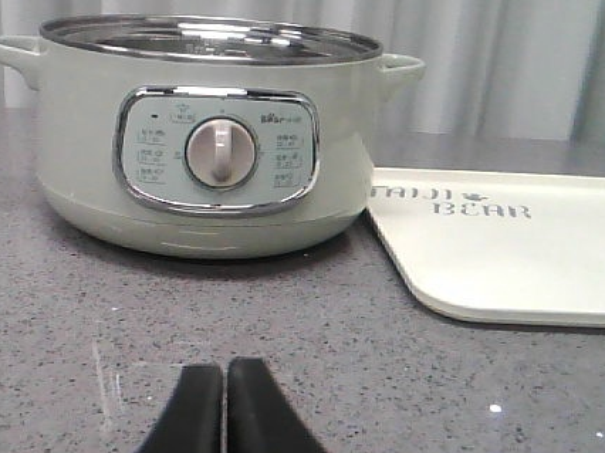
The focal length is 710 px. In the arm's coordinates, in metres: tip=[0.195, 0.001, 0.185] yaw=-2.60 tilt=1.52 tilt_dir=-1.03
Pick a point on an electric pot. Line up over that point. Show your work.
Electric pot: at (209, 212)
Where the gripper would land: below the image
Gap right in the image ~ 0.003 m
Gap up in the image ~ 0.274 m
Image right, in the arm's axes = (cos(yaw), sin(yaw)) = (cos(-2.60), sin(-2.60)) = (-0.857, -0.516)
Image up, in the arm's axes = (-sin(yaw), cos(yaw)) = (0.516, -0.857)
Move = gap right * image right + gap up * image up = 0.003 * (-0.857, -0.516) + 0.274 * (0.516, -0.857) = (0.139, -0.236) m
Goal = tip + move = (0.195, 0.001) + (0.139, -0.236) = (0.334, -0.235) m
Distance to move = sqrt(0.139**2 + (-0.236)**2) = 0.274 m
Lined up before the move (within 0.02 m)? 0.274 >= 0.02, so no
